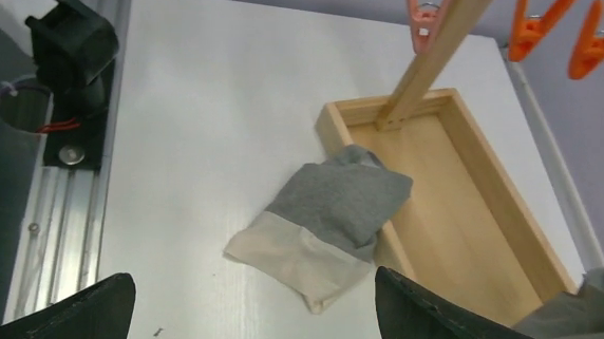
[request] After a vertical flip (top swapped with bottom), which half of the image would the orange clip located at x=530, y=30 be in, right or left?
[reply] right
[request] In a sideways sweep starting at the far left edge of the camera view, does the gripper line up with the orange clip before or after its current spot?
[reply] after
